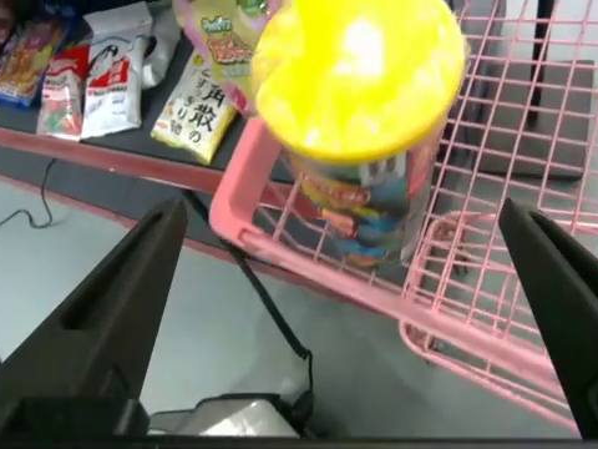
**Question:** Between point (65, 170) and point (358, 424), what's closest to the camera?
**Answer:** point (358, 424)

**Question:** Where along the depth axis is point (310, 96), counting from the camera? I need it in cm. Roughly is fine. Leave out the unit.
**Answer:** 12

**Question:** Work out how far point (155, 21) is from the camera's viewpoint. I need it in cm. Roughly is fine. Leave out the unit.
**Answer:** 67

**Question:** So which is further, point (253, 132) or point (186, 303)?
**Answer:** point (186, 303)

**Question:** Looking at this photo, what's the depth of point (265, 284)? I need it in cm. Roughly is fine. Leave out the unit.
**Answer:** 104

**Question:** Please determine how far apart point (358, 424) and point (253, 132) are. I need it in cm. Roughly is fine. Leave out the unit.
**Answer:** 80

